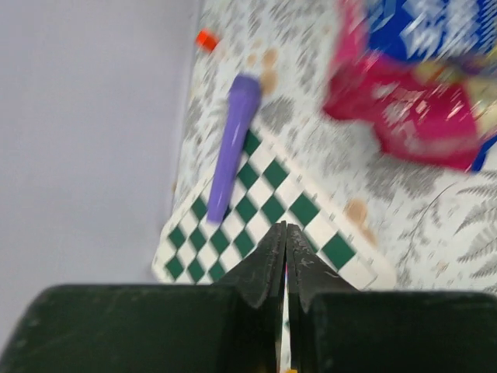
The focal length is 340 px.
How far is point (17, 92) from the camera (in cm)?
42.7
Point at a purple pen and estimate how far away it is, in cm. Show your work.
Pixel: (246, 87)
Edge pixels: (221, 222), (248, 76)
Size in the image = sqrt((248 - 221)^2 + (222 - 76)^2) = 148 px
Physical size: about 23.0 cm
Depth = focal length * physical size / size in the image = 340 * 23.0 / 148 = 52.8 cm
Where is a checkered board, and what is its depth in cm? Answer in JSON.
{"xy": [203, 248], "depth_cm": 56.2}
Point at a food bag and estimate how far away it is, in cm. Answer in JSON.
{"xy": [443, 64], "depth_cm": 21.8}
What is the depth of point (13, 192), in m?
0.432
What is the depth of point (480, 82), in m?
0.237
